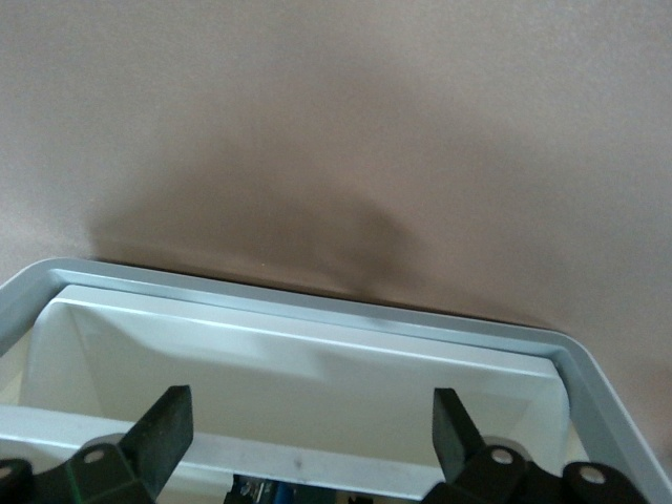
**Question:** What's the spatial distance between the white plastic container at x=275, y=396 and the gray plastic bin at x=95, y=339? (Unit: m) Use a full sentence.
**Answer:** The actual distance between the white plastic container at x=275, y=396 and the gray plastic bin at x=95, y=339 is close to 0.098m.

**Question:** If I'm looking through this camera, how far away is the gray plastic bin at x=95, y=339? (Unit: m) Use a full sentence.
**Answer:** The camera is separated from the gray plastic bin at x=95, y=339 by 0.209m.

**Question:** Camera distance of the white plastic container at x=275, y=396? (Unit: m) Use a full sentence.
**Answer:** From the viewpoint of this photo, the white plastic container at x=275, y=396 is 0.217m away.

